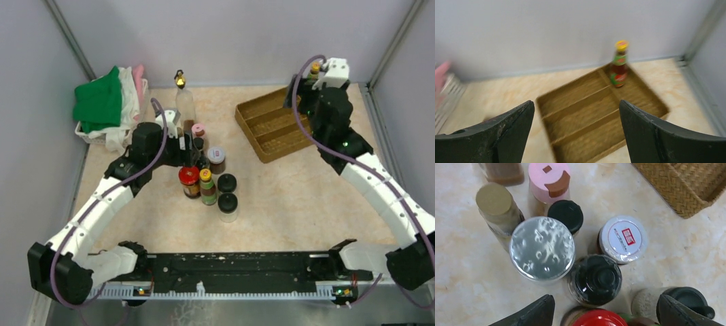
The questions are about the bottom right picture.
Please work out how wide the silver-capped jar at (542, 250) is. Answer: 5.5 cm
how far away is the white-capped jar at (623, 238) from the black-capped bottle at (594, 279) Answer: 8.2 cm
